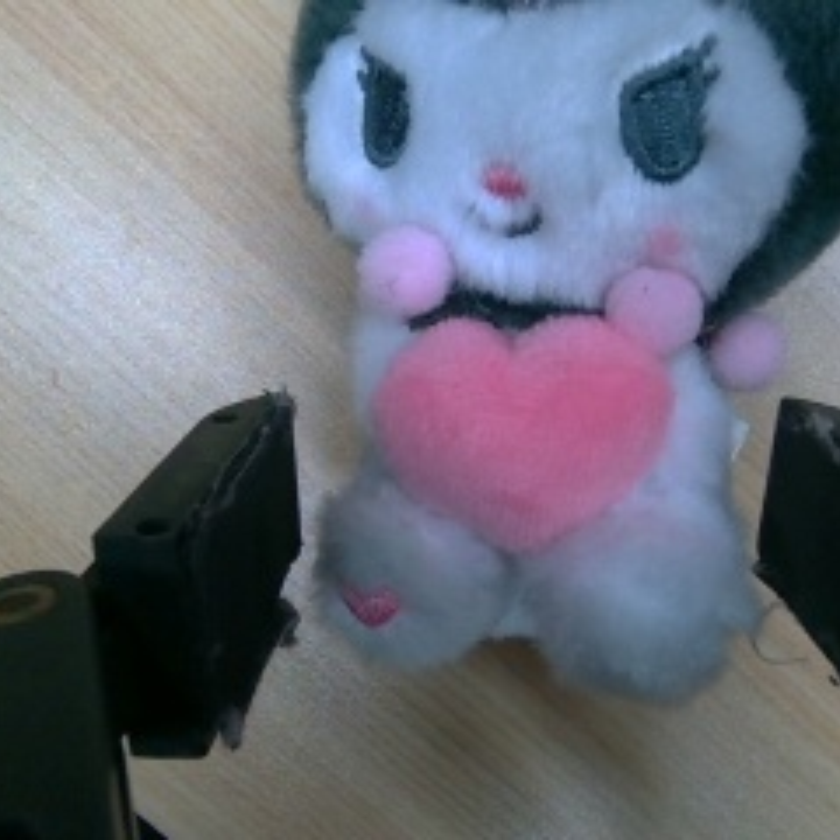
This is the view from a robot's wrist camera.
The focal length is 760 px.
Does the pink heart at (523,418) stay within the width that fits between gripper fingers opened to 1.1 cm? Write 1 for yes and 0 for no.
0
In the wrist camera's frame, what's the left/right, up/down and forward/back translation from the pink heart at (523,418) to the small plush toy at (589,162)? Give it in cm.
right 0.7; up 2.6; back 0.0
